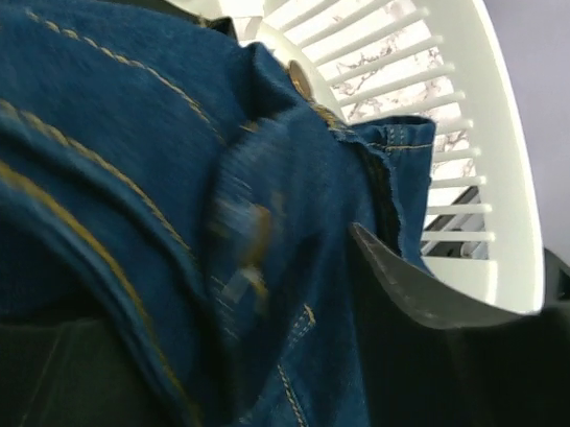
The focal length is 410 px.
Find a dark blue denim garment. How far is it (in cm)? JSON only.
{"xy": [148, 164], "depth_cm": 9.3}
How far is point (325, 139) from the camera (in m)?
0.140
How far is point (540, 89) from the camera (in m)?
0.586
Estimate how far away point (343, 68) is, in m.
0.332
